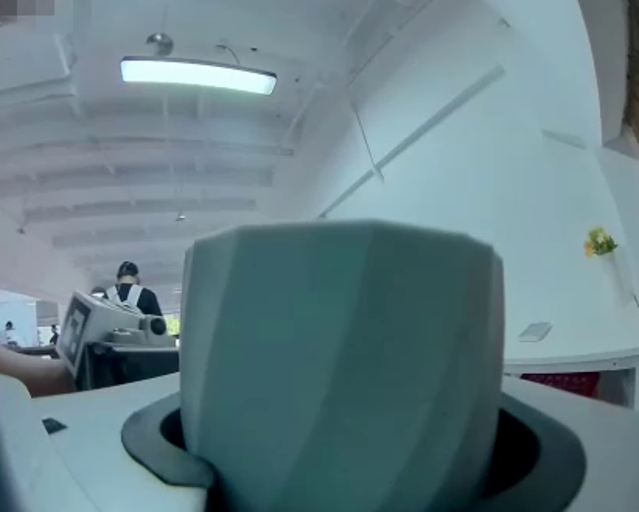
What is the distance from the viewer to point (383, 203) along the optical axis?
196.8 centimetres

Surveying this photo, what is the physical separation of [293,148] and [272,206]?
156.2 centimetres

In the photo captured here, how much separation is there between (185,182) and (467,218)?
412.7 cm

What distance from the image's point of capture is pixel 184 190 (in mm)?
3894

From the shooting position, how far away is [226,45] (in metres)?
1.625

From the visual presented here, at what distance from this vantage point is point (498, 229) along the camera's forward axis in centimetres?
111.6

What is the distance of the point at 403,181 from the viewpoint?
5.649ft

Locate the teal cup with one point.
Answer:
[339,405]

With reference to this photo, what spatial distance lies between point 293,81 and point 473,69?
191.9 cm

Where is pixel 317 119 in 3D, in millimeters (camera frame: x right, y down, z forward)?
(-48, -1703, 2664)

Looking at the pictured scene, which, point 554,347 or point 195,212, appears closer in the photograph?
point 554,347

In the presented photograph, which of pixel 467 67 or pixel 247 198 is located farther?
pixel 247 198

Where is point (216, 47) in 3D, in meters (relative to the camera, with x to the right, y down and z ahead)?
(-0.981, -1.854, 1.618)

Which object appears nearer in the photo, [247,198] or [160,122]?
[160,122]

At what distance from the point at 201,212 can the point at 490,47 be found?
16.198 ft

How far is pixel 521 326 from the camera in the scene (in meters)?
1.027

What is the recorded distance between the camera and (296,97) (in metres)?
2.485

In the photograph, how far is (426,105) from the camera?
1.340 m
